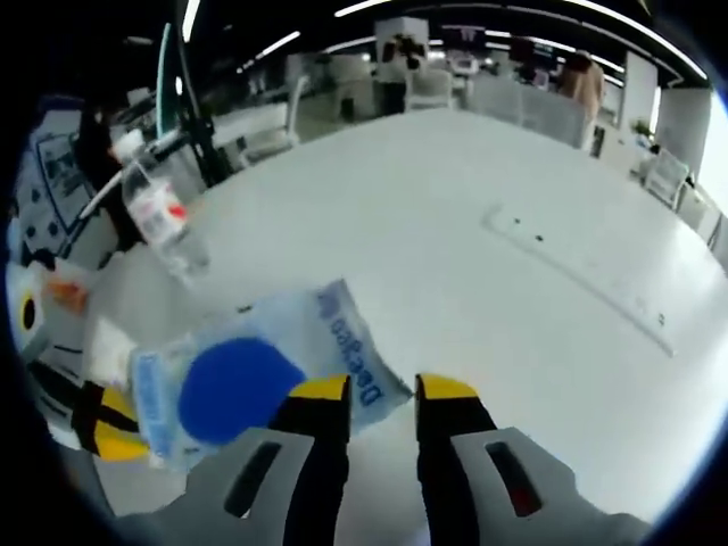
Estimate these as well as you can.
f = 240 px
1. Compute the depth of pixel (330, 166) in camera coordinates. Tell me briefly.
About 36.9 centimetres.
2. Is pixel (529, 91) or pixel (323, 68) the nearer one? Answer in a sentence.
Pixel (529, 91) sits closer.
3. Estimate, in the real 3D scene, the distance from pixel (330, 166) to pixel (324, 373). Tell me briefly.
Roughly 33.1 centimetres in a straight line.
